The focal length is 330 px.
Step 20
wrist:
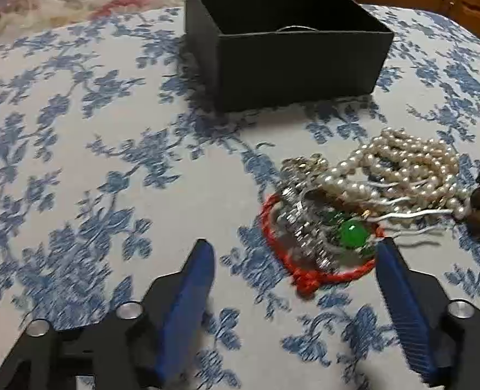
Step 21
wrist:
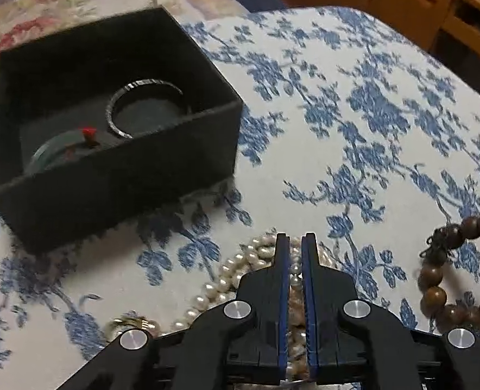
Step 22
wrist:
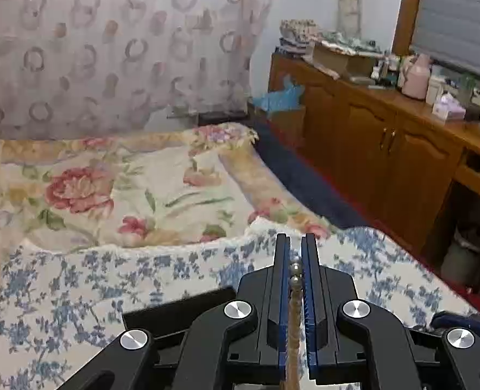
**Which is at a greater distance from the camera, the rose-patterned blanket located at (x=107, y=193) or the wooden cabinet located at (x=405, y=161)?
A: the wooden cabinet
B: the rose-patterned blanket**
A: the wooden cabinet

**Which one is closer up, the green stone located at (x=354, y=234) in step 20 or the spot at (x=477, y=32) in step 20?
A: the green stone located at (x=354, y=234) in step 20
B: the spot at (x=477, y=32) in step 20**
A: the green stone located at (x=354, y=234) in step 20

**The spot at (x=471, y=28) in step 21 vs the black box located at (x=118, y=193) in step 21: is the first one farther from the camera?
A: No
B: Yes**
B: Yes

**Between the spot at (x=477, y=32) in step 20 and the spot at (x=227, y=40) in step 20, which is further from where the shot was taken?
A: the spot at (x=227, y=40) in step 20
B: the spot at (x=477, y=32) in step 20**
B: the spot at (x=477, y=32) in step 20

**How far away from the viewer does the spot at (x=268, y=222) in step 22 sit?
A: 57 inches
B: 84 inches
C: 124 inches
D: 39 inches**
D: 39 inches

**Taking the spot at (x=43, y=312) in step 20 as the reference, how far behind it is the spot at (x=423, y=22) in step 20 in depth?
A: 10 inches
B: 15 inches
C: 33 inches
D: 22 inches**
A: 10 inches

